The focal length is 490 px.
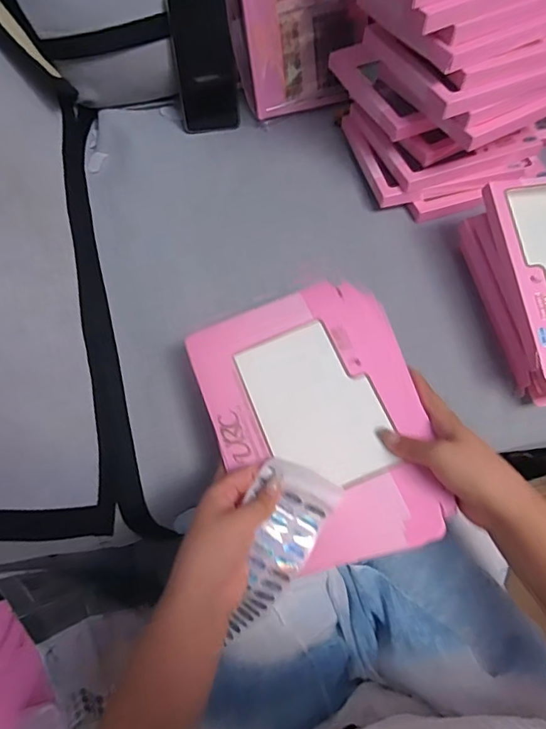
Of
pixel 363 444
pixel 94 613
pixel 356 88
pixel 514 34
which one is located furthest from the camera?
pixel 94 613

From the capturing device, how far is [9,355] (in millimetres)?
418

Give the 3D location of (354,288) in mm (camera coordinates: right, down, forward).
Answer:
(81, -76, 485)

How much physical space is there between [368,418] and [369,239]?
243 mm

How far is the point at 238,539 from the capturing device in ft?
1.187

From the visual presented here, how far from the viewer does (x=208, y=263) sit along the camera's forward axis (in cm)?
60.4

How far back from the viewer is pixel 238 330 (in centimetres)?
48.4

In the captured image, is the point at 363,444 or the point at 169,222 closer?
the point at 363,444

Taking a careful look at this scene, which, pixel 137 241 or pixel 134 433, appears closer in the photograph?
pixel 134 433

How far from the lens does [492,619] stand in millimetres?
449

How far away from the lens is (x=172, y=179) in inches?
26.12

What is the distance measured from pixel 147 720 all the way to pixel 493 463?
0.971ft

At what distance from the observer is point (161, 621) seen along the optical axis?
331mm

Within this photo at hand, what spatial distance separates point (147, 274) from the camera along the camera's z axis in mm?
603

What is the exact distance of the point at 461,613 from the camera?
17.48 inches

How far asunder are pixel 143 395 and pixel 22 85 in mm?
394

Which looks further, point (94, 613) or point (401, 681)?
point (94, 613)

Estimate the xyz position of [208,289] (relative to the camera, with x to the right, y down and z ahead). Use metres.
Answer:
(-0.077, -0.090, 0.586)

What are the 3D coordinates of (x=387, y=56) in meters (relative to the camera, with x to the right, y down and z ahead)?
(0.125, -0.335, 0.533)

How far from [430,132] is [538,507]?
16.78 inches

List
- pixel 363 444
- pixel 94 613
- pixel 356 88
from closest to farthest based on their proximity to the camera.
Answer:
pixel 363 444
pixel 356 88
pixel 94 613

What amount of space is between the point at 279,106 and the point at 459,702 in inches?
28.01

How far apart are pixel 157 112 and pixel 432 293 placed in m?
0.468
